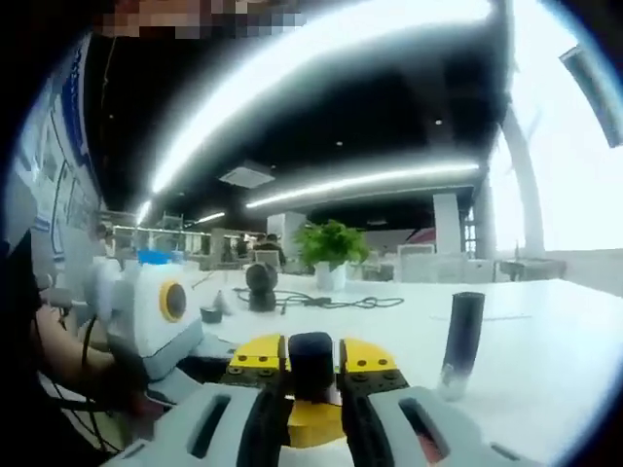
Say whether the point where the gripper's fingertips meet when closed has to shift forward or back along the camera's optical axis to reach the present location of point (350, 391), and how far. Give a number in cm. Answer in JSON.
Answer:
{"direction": "back", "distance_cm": 6.9}

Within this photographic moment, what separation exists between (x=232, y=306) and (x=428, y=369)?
546 millimetres

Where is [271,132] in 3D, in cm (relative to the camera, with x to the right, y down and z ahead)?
(-70.9, -153.2, 260.8)

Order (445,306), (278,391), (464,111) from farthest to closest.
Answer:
(464,111)
(445,306)
(278,391)

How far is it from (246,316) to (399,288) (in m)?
0.649

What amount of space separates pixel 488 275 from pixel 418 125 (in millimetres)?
2146

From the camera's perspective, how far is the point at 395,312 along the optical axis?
523 millimetres

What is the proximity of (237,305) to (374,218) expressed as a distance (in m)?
4.820

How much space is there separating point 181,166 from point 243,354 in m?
4.300

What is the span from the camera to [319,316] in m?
0.519

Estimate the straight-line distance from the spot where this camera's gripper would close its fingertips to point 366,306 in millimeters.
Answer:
506

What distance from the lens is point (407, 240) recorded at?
477.0 centimetres

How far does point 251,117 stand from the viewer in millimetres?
2233

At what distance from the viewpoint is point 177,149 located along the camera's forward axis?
255.8cm

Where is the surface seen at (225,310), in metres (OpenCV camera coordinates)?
(-0.256, 0.190, 0.490)

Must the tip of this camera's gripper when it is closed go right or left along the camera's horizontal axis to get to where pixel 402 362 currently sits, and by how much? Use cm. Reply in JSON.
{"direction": "right", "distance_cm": 11.5}

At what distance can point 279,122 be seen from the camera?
93.72 inches

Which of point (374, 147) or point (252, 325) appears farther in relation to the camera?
point (374, 147)

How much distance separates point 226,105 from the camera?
1895mm

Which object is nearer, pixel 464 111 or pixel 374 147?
pixel 464 111

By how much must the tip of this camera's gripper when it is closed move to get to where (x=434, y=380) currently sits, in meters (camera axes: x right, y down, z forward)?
(0.139, 0.130, 0.066)

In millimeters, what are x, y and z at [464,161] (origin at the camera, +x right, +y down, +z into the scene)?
(2536, -1393, 2796)

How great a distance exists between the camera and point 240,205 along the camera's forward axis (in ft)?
16.361

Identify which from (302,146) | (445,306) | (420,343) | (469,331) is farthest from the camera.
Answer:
(302,146)

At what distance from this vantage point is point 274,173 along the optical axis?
3745mm

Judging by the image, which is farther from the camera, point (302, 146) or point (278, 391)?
point (302, 146)

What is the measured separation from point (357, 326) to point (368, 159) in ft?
10.854
